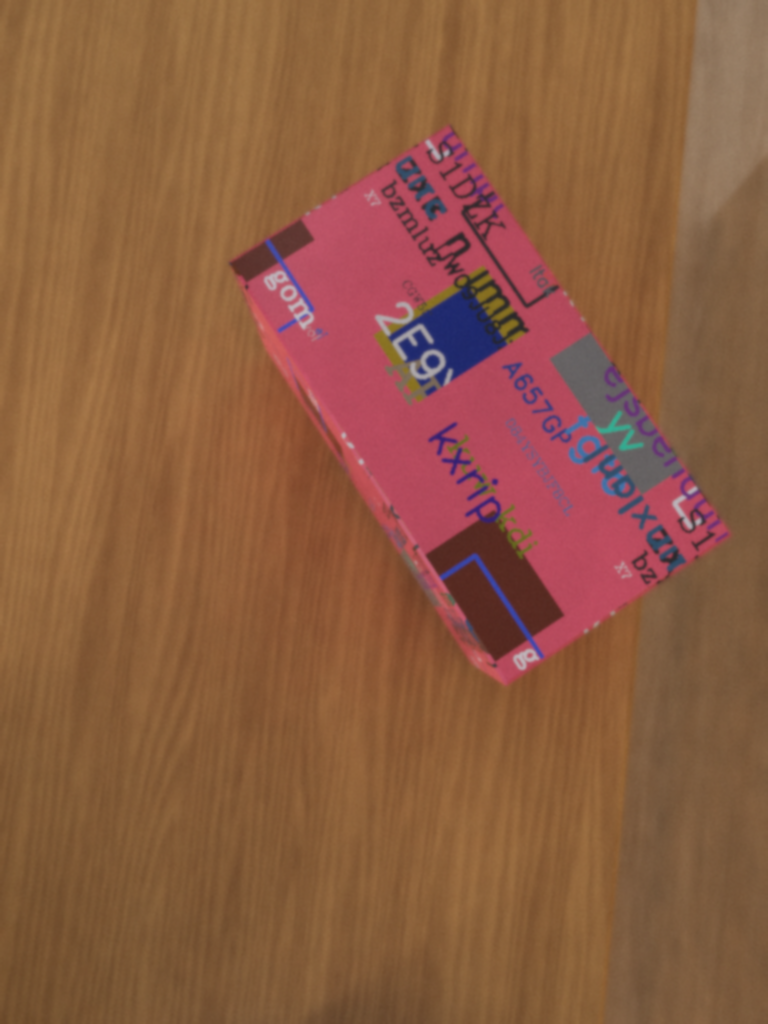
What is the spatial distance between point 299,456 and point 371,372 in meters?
0.08

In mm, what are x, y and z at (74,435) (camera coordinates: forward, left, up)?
(292, 96, 24)

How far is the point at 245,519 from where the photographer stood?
0.952 ft

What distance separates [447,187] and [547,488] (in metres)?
0.07

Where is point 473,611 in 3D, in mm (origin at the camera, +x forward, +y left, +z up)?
(210, -20, -22)

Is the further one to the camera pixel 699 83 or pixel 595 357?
pixel 699 83

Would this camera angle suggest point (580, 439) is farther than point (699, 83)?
No

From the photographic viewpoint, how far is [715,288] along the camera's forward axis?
3.846ft

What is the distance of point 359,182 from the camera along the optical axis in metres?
0.22

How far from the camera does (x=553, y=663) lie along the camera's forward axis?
287 millimetres

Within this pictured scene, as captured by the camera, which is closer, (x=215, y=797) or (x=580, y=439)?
(x=580, y=439)

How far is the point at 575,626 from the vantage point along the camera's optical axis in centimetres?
21.0

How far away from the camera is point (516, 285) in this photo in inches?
8.55

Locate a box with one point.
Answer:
(474,407)

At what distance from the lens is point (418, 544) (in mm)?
211

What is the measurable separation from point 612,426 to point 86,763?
0.604 ft

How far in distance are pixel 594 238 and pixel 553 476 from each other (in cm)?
12.1

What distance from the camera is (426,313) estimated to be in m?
0.22
